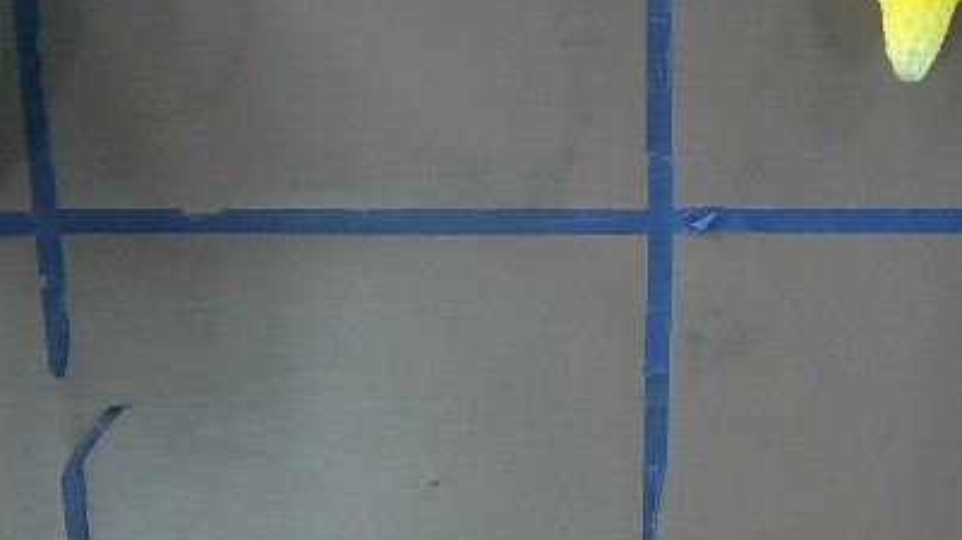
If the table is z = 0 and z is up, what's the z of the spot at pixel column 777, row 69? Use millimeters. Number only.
0
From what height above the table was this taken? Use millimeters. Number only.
448
